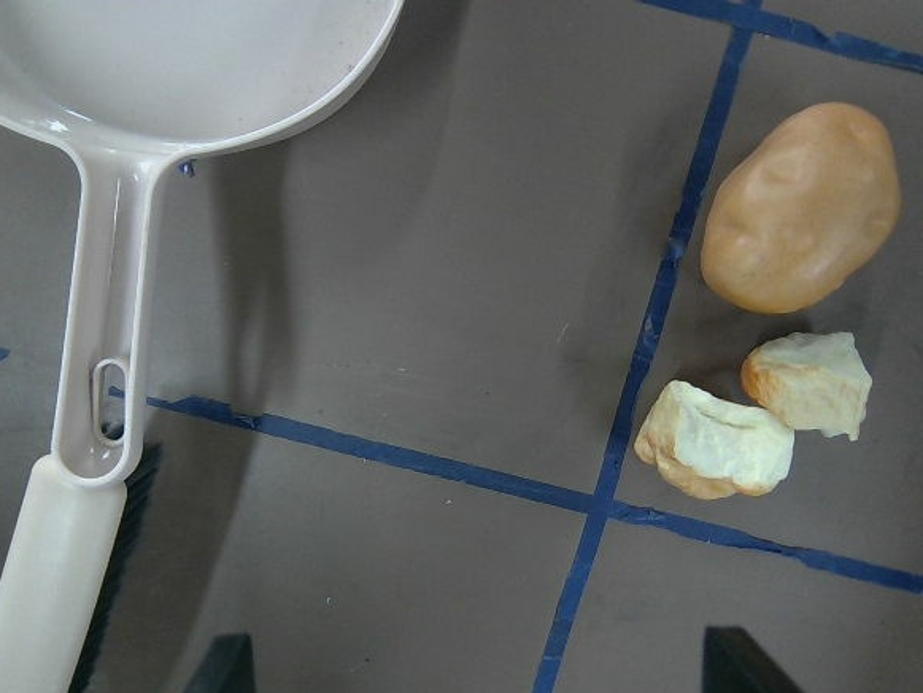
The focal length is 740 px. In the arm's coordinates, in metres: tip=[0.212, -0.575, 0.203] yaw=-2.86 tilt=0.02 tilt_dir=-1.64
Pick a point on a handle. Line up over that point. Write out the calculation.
Handle: pixel (67, 525)
Where the gripper would land: (442, 464)
Gap right in the image ≈ -0.159 m
Gap up in the image ≈ -0.010 m
Image right, in the arm's axes = (cos(yaw), sin(yaw)) = (cos(-2.86), sin(-2.86)) = (-0.961, -0.278)
Image up, in the arm's axes = (-sin(yaw), cos(yaw)) = (0.278, -0.961)
Move = gap right × image right + gap up × image up = -0.159 × (-0.961, -0.278) + (-0.010) × (0.278, -0.961) = (0.150, 0.054) m
Goal = tip + move = (0.212, -0.575) + (0.150, 0.054) = (0.362, -0.521) m
Distance to move = √(0.150² + 0.054²) = 0.159 m
Already lined up (within 0.02 m)? 0.159 ≥ 0.02, so no
